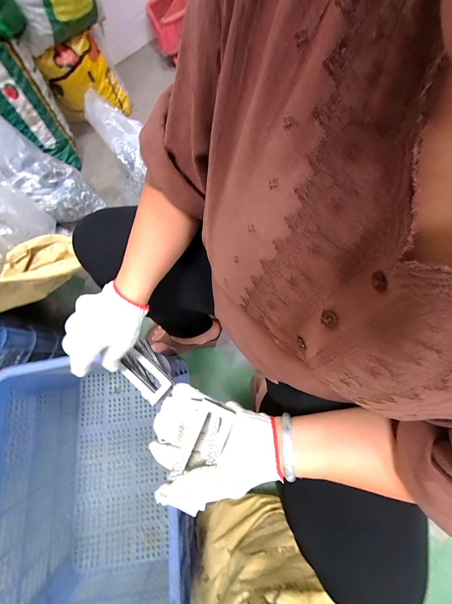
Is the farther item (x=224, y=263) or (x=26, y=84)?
(x=26, y=84)

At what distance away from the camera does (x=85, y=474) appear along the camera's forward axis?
623 millimetres

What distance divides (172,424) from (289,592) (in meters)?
0.34

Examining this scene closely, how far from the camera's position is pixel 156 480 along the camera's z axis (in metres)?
0.62

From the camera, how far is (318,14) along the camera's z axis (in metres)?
0.11

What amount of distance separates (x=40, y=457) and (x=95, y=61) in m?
1.26

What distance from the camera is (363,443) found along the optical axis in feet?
0.76

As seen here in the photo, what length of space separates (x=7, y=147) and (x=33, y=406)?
28.52 inches

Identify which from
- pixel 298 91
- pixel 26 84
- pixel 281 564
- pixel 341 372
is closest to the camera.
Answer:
pixel 298 91

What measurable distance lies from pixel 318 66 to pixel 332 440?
0.31 meters

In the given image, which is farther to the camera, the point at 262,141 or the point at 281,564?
the point at 281,564

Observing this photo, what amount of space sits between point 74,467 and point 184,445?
1.951 feet

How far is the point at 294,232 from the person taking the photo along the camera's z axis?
16.1cm

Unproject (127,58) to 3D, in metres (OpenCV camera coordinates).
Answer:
(-0.467, -1.148, 1.059)

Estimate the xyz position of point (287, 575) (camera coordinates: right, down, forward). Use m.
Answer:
(0.107, 0.470, 0.386)

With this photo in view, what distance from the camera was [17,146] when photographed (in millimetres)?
652

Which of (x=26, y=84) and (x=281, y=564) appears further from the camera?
(x=26, y=84)

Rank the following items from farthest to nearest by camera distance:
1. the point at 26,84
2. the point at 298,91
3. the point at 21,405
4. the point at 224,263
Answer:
the point at 26,84 → the point at 21,405 → the point at 224,263 → the point at 298,91

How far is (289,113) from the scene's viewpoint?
13.7cm

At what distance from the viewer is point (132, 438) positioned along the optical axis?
2.135 ft

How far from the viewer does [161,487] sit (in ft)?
0.78

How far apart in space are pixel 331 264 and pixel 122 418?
73.6 centimetres

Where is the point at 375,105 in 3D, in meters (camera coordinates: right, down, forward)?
(0.075, -0.099, 0.113)
